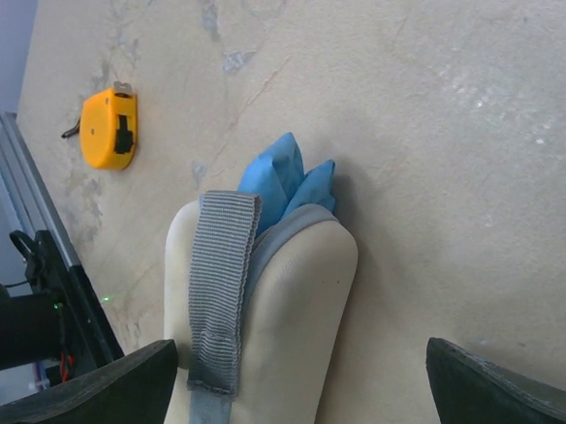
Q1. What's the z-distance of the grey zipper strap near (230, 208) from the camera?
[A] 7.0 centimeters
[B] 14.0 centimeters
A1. B

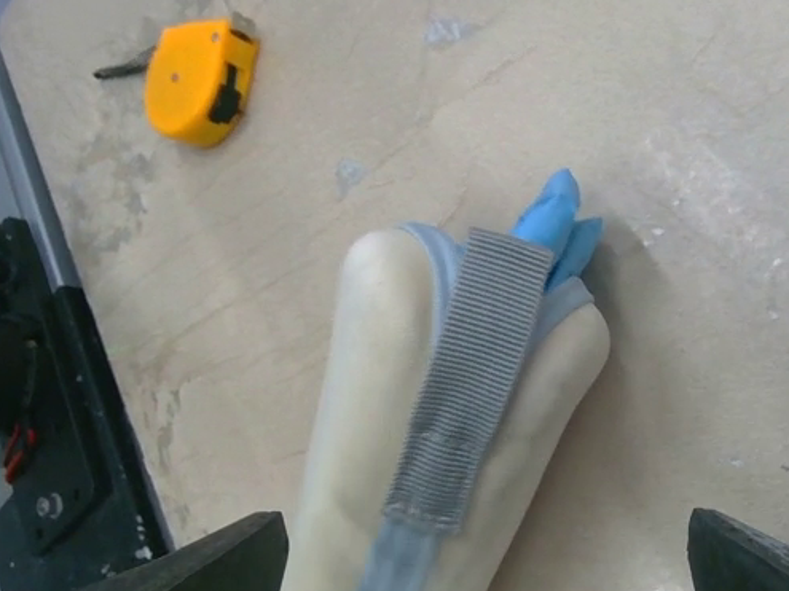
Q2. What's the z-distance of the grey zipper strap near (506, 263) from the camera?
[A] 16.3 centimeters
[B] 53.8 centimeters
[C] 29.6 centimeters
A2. A

